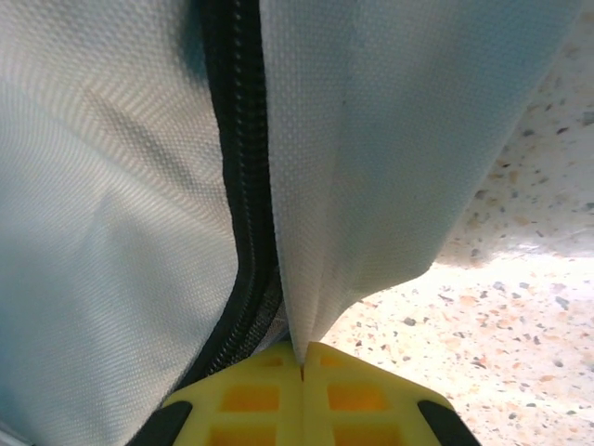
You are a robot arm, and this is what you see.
Wrist camera up/down from the tool axis toward the closed black zip located at 244,186:
up
side shift to align with the closed black zip located at 244,186 (cm; use signs: + is right):
-1
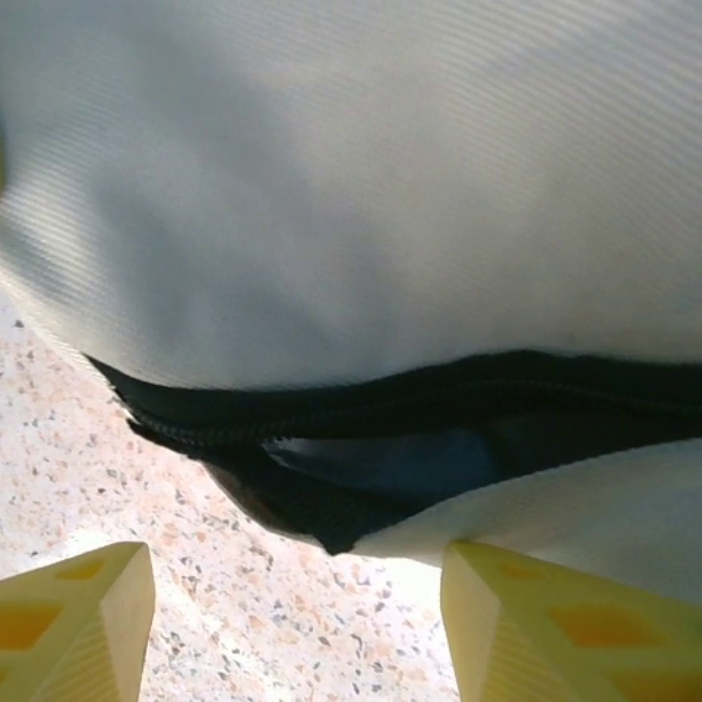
Wrist camera up/down from the tool axis toward the black zip located at 300,417:
up
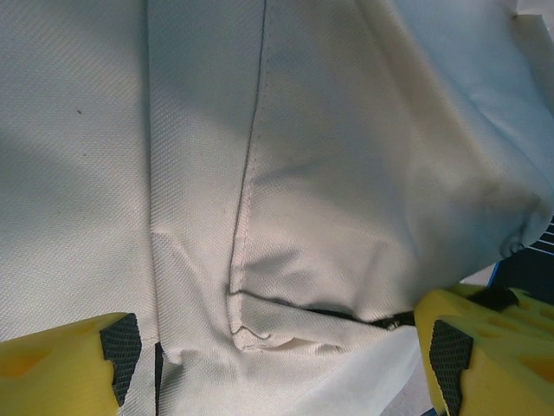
Wrist camera up/down from the tool axis toward the cream fabric located at 286,172:
up
